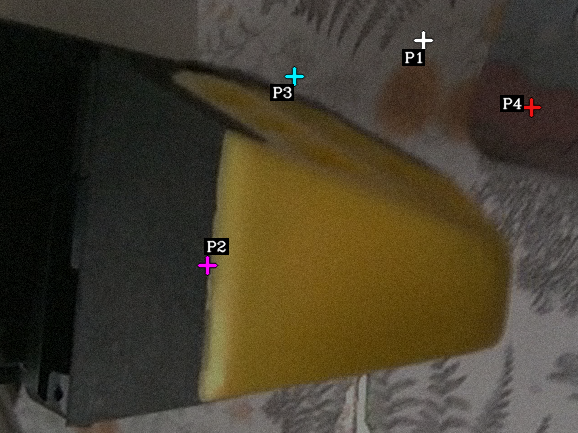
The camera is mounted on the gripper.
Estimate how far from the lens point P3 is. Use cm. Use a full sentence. From the lens, point P3 is about 40.6 cm away.
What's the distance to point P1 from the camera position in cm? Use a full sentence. In this image, the depth of point P1 is roughly 32.2 cm.
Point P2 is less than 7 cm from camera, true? No
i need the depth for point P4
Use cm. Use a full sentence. The distance between the lens and point P4 is 16.3 cm.
